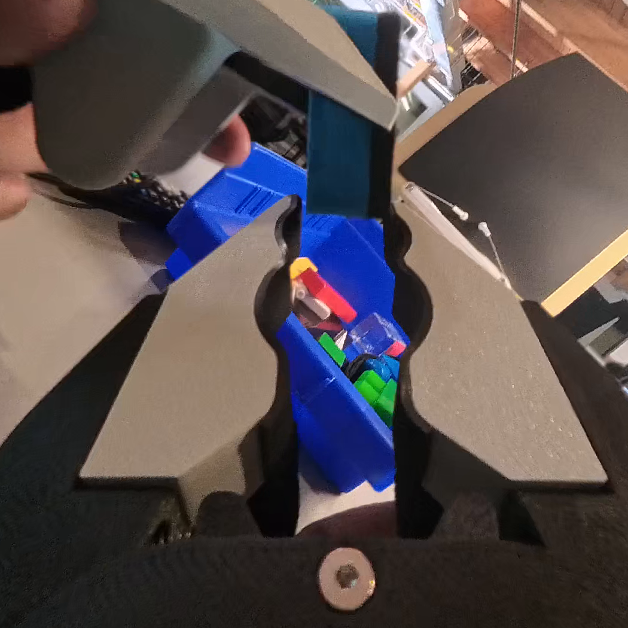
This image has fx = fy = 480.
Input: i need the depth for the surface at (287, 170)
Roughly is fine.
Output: Depth: 0.35m.
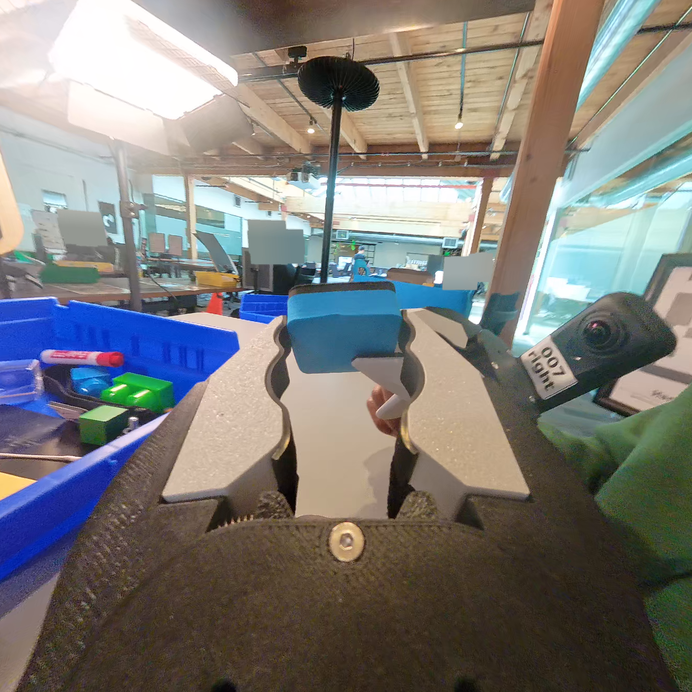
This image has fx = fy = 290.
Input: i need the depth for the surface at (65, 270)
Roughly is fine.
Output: Depth: 1.78m.
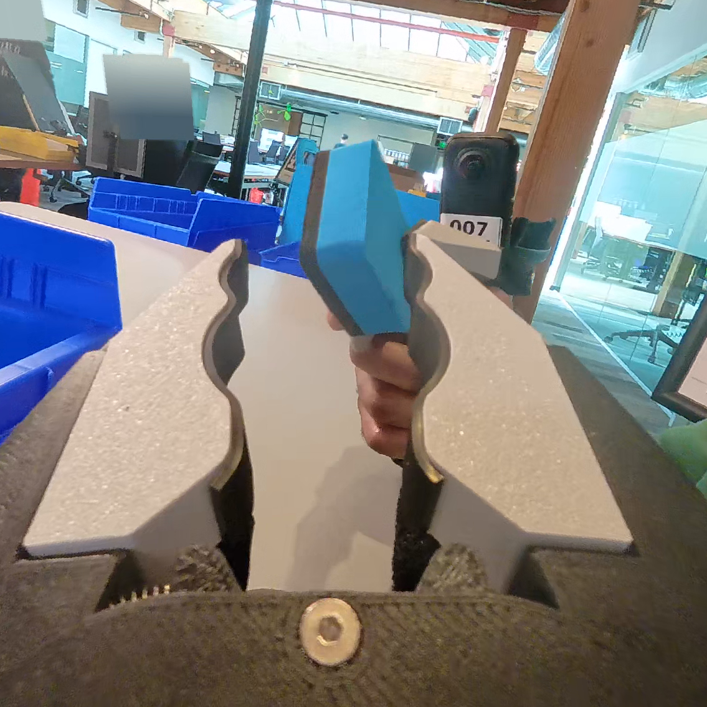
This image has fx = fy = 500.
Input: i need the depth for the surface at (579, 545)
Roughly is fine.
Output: Depth: 0.07m.
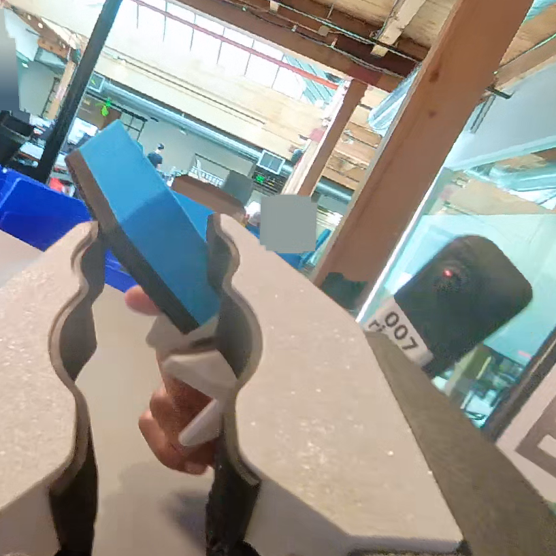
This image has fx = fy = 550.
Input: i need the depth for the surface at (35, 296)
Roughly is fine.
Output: Depth: 0.09m.
